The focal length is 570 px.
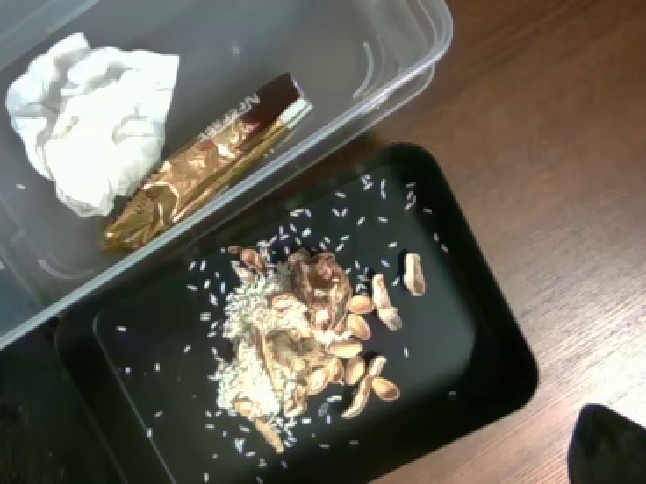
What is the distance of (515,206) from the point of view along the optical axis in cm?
39.9

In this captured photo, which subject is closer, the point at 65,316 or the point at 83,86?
the point at 83,86

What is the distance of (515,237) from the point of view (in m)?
0.401

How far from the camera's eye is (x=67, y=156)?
1.106 ft

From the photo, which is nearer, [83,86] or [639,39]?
[83,86]

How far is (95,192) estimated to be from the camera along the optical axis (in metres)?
0.349

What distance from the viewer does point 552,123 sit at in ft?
1.301

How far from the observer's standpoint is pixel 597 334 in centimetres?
40.6

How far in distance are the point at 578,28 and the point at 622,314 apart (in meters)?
0.200

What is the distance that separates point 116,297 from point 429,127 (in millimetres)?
247

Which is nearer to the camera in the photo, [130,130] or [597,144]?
[130,130]

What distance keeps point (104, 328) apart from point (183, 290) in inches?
2.48

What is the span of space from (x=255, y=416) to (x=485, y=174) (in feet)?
0.761

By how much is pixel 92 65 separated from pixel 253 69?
105 millimetres

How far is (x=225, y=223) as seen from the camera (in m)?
0.392

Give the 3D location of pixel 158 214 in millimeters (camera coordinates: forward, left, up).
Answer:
(366, 107, 18)

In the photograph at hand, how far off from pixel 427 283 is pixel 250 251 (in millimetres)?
124

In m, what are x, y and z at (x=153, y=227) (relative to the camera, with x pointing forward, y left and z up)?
(0.366, 0.110, 0.010)

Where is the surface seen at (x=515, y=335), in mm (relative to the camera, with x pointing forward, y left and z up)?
(390, -128, -63)

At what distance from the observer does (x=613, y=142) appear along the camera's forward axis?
0.398 meters

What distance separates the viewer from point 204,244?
0.393 meters
